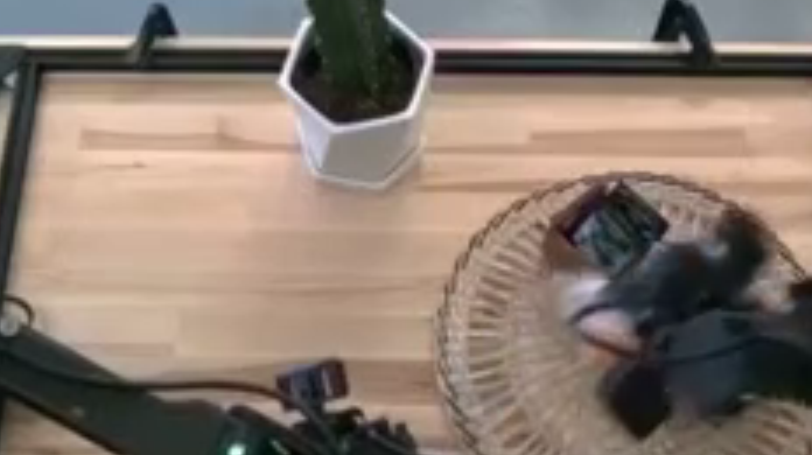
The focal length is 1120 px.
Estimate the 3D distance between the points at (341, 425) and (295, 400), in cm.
4.1
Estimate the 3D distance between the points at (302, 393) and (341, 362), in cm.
3.7
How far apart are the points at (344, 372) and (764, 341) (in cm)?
31.6
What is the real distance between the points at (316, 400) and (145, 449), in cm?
19.2
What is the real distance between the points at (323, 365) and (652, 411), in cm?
24.6
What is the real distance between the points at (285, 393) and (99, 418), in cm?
20.8
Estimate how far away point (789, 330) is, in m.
0.699
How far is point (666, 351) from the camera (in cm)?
82.8
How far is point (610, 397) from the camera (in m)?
0.797
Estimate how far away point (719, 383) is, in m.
0.702
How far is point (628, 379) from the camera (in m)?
0.801
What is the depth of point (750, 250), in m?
0.862
